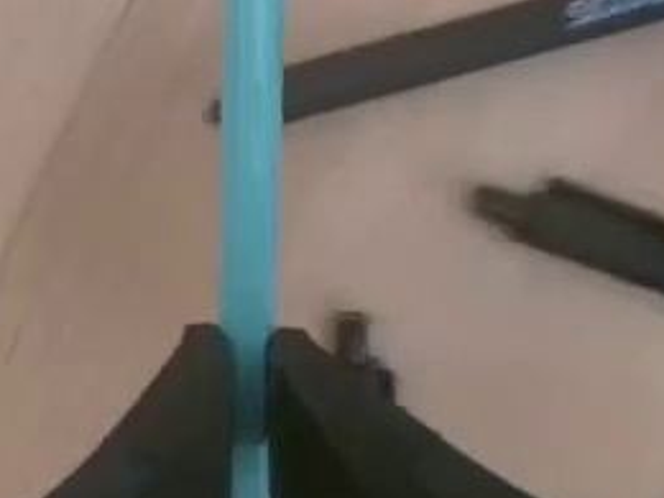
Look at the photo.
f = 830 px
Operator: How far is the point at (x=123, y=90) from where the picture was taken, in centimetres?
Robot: Somewhere near 14 cm.
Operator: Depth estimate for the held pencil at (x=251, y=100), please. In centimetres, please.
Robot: Its depth is about 10 cm.
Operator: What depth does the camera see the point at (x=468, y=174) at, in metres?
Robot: 0.16 m.
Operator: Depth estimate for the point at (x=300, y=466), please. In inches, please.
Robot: Its depth is about 3 in.
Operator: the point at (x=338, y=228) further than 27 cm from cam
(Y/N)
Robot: N
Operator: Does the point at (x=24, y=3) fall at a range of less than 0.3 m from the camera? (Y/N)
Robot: Y
